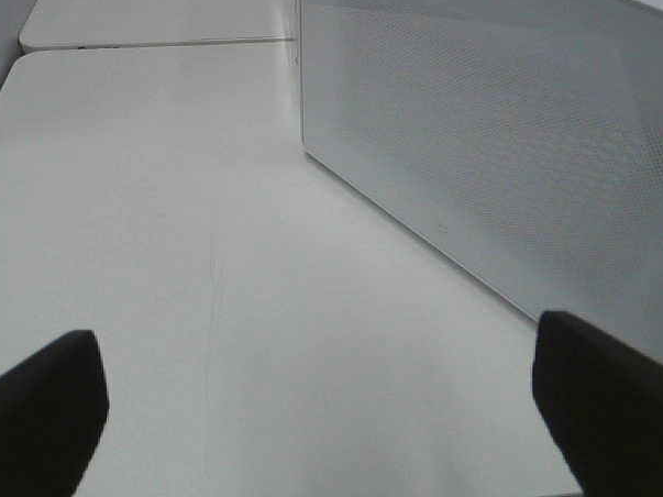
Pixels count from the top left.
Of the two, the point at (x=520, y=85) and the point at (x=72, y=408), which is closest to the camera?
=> The point at (x=72, y=408)
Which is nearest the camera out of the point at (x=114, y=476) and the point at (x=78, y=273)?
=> The point at (x=114, y=476)
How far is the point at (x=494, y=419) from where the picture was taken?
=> 37.4 cm
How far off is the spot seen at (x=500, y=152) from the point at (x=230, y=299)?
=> 22.8 cm
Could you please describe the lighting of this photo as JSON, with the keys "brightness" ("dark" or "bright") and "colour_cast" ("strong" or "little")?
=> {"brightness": "bright", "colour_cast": "little"}
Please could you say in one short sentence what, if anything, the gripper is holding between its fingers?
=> The gripper isn't holding anything between its fingers.
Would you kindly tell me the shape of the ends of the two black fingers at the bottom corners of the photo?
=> Rounded, tapering tips
